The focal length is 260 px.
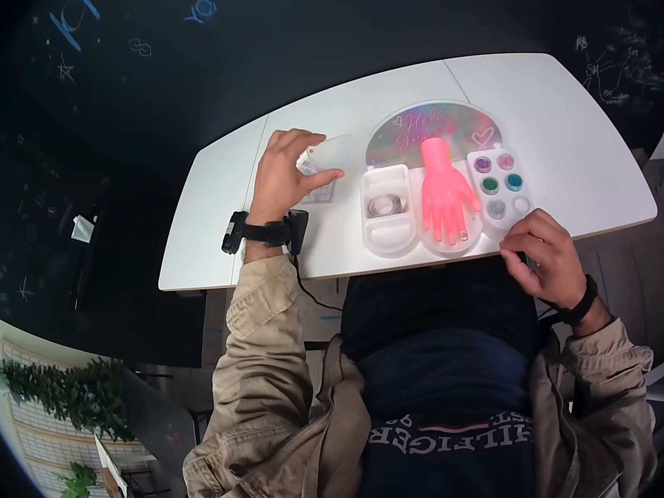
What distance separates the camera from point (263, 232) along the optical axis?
1.165 feet

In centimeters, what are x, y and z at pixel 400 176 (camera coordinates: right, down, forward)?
(11.8, -12.5, 41.9)

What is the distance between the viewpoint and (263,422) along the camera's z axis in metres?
0.214

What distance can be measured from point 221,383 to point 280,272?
199 mm

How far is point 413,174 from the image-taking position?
0.426 metres

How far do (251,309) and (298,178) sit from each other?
20.0cm

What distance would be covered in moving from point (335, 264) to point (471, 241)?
239 millimetres

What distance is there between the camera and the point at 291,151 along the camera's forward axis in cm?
33.5

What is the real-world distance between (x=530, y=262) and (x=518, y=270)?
0.019 metres

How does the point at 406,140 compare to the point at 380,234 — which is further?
the point at 380,234

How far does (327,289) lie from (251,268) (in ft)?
3.151

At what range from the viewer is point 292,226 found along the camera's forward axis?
0.399m

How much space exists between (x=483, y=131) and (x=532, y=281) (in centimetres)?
24.6

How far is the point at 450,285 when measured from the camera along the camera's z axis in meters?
0.435

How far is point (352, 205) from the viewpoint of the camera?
1.622ft

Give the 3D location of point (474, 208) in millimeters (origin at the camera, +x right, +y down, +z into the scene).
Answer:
(208, -58, 327)

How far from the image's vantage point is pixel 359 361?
1.350 feet

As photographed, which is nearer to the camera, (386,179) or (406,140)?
(406,140)

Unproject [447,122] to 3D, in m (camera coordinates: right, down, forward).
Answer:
(0.174, -0.192, 0.323)

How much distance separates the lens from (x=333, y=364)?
0.423 metres
